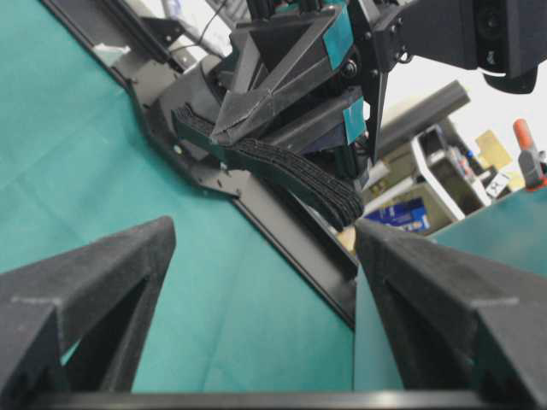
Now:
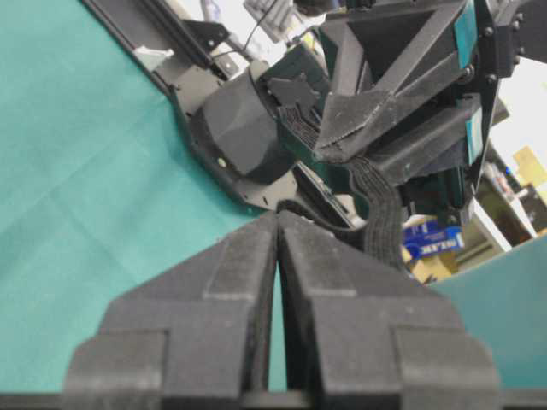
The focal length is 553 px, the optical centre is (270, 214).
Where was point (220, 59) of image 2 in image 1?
[177, 53]
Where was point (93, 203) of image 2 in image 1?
[56, 187]
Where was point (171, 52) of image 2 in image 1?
[128, 49]
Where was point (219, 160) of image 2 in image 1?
[175, 147]
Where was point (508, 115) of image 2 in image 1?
[468, 101]
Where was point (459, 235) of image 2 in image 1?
[424, 217]
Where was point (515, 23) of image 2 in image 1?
[392, 27]
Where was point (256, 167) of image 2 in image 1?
[210, 153]
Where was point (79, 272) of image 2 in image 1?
[44, 247]
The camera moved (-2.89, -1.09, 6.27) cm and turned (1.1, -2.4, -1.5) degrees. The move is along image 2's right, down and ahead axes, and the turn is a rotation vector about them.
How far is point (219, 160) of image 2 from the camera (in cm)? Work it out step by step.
In image 1: (175, 147)
Lens distortion: small
With the camera's turn undone = (175, 147) rotated by (-1.1, 2.4, 1.5) degrees = (200, 156)
Disparity in x = 200 - 219 = -19 px
Pixels from centre = 200 - 270 = -70 px
Depth = (focal length × move right - pixels from centre × move ahead) / disparity = (553 × (-2.89) - (-70) × 6.27) / (-19) = (-1598.17 - (-438.9)) / (-19) = -1159.27 / (-19) = 61.0 cm
